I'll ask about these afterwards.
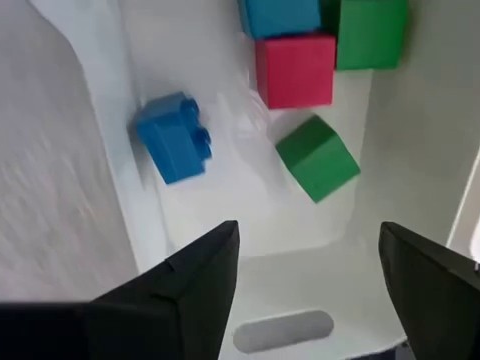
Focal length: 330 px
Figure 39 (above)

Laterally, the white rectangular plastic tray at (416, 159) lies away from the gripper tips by 0.055 metres right.
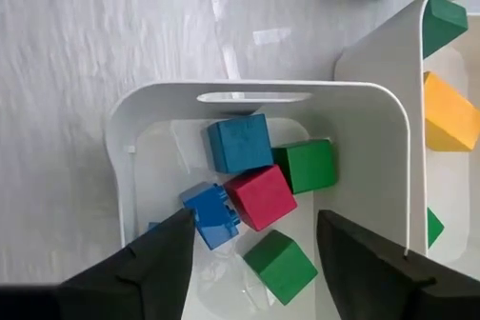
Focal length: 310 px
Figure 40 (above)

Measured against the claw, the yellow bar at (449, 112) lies right.
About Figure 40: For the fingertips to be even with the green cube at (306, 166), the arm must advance 0.084 metres.
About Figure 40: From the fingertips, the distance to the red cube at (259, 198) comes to 0.073 metres.
